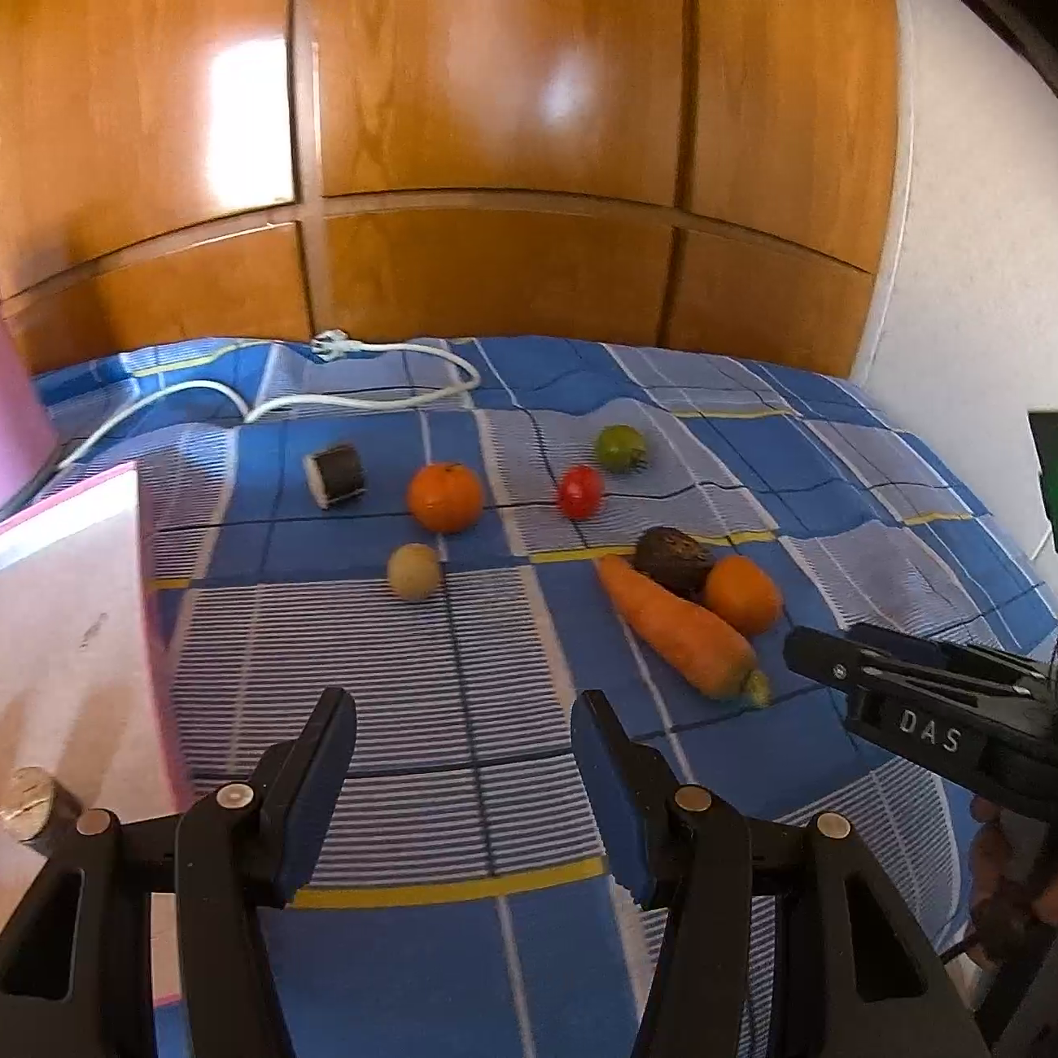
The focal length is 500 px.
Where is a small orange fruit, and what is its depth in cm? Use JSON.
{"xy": [445, 494], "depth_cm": 25.0}
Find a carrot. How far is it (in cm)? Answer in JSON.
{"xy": [711, 655], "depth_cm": 18.0}
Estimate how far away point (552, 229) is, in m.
0.405
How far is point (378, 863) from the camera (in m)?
0.142
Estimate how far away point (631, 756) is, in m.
0.085
